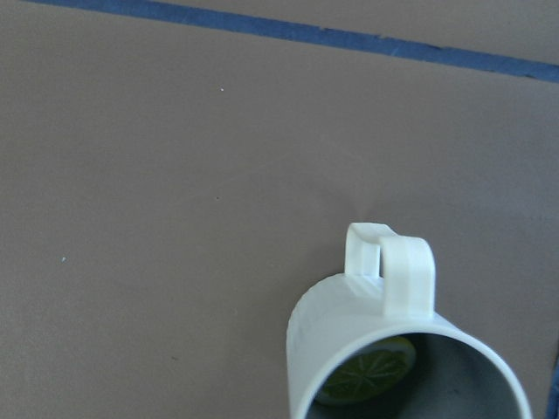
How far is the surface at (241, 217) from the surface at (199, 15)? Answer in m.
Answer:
0.113 m
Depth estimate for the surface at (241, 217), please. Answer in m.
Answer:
0.228 m
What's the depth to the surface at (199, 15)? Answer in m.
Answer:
0.221 m
